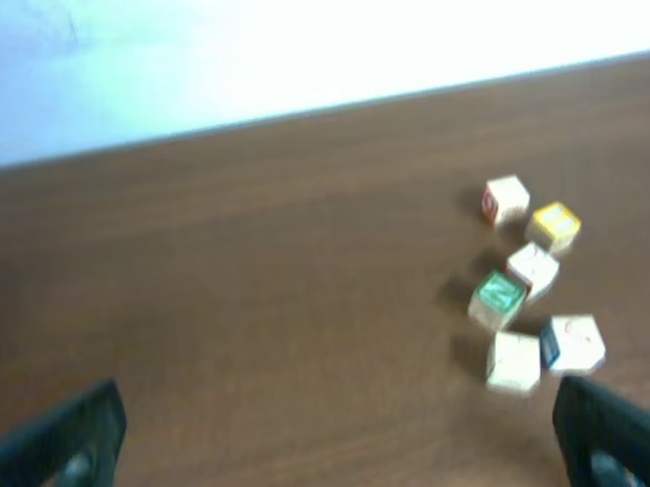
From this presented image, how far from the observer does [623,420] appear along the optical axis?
0.235 feet

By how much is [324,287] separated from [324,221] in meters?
0.077

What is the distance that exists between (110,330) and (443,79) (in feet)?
1.577

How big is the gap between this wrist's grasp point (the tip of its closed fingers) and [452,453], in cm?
24.1

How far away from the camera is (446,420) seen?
307 mm

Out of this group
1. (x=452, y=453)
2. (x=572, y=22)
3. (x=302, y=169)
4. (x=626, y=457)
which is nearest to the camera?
(x=626, y=457)

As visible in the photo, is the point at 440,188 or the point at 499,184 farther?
the point at 440,188

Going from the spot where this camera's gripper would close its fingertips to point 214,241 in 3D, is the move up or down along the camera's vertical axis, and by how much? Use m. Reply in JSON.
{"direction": "up", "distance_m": 0.036}

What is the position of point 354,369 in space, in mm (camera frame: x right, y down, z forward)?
(23, 97, 337)

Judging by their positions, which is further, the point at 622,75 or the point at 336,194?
the point at 622,75

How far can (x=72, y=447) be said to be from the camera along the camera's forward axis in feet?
0.256

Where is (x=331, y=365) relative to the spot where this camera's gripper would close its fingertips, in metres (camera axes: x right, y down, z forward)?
(0.002, 0.061, 0.247)

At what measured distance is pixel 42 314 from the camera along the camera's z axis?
0.404 meters

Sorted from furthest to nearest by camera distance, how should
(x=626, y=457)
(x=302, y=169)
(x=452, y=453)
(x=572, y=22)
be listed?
(x=572, y=22)
(x=302, y=169)
(x=452, y=453)
(x=626, y=457)

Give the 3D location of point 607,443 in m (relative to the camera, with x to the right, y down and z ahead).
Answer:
(0.049, 0.035, 0.074)

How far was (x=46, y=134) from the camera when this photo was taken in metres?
0.539

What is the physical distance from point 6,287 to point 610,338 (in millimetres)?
537

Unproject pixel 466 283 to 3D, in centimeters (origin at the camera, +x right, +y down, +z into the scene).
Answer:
(12.1, 3.4, 37.2)

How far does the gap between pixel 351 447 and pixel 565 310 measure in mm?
203

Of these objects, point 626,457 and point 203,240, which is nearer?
point 626,457

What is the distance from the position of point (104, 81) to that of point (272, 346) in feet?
1.196

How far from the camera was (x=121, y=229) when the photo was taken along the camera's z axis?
0.460m

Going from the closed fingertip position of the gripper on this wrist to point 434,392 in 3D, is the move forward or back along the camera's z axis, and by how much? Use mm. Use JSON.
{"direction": "forward", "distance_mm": 224}

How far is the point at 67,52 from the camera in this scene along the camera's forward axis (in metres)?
0.471

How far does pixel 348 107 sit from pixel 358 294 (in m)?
0.272

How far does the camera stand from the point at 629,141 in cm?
46.1

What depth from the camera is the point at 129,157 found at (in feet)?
1.744
